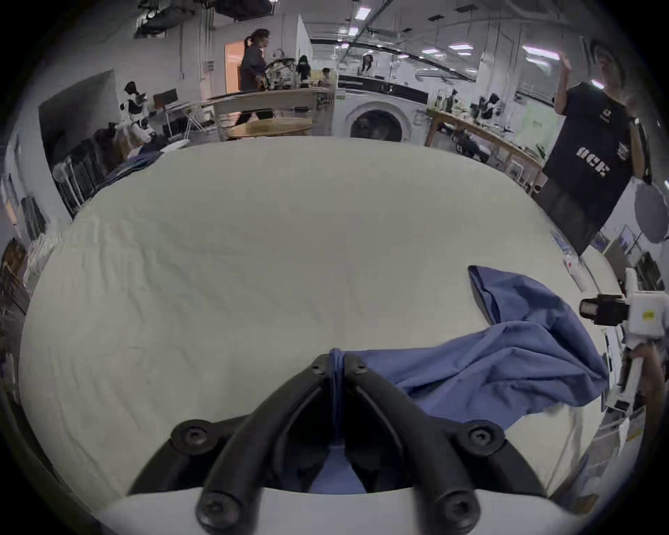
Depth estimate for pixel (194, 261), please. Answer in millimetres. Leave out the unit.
238
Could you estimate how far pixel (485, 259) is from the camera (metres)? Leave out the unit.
0.300
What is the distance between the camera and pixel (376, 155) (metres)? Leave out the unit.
0.547
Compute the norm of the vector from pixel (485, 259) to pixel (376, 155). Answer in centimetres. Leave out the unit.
44.1
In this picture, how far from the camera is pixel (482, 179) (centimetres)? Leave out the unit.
58.6
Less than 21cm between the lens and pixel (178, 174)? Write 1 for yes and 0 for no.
0
